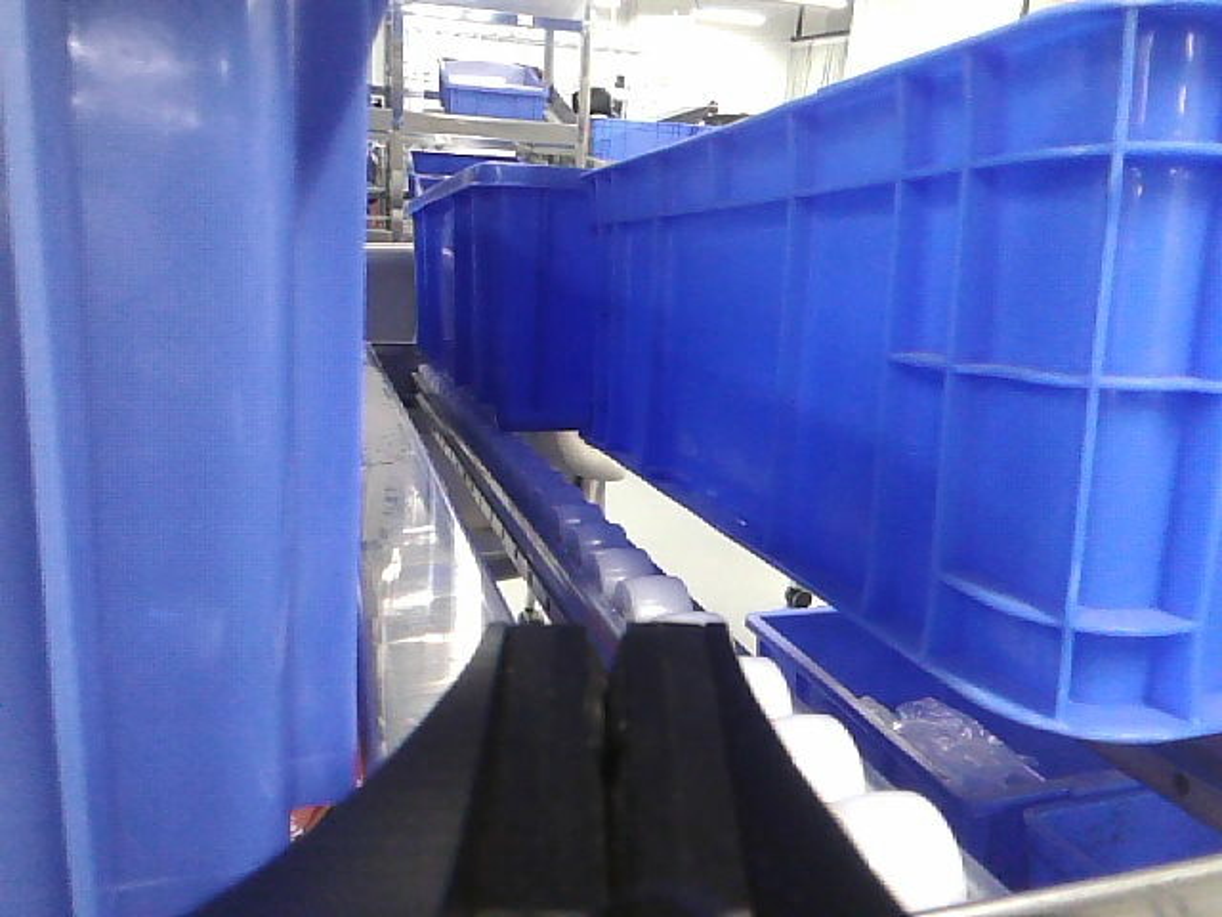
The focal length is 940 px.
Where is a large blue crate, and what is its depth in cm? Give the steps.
Pixel: (913, 329)
Edge pixels: (906, 62), (906, 654)
Apparent size = 654 − 62 = 592 px
Actual size ≈ 16.7 cm
Distance = focal length × actual size ÷ apparent size = 940 × 16.7 ÷ 592 = 26.5 cm
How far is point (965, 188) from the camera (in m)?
0.241
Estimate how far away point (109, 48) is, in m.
0.101
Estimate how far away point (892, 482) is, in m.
0.283
